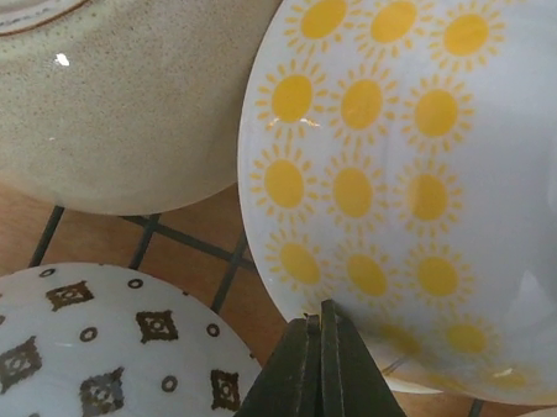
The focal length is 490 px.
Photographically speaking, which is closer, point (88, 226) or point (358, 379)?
point (358, 379)

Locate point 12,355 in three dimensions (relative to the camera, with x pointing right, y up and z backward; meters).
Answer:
(-0.054, -0.030, -0.105)

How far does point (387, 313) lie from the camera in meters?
0.087

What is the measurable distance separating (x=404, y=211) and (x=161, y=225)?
0.105 meters

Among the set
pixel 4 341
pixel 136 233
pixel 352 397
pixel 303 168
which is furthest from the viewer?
pixel 136 233

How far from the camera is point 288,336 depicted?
0.082m

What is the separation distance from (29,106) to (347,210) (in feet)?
0.196

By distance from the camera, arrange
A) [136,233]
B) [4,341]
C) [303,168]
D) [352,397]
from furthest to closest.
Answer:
1. [136,233]
2. [4,341]
3. [303,168]
4. [352,397]

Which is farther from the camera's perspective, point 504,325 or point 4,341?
point 4,341

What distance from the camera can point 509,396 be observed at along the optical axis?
3.44 inches

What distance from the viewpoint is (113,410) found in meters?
0.099

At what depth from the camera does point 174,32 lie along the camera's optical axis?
85 mm

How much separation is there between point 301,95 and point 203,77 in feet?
0.067

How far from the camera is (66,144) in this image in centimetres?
9.7

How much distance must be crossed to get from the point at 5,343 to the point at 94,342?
1.7 centimetres

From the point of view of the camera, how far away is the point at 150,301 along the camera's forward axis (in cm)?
12.4

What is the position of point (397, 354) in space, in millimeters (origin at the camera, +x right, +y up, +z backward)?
(22, -27, -91)

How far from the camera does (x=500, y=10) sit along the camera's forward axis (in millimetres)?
66

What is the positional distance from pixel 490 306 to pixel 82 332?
0.277 ft

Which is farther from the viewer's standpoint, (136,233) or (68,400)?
(136,233)

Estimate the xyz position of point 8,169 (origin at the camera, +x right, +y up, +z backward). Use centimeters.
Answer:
(-5.6, 0.8, -10.4)

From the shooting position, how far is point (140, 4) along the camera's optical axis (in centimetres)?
8.1

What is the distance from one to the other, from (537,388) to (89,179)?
96 mm
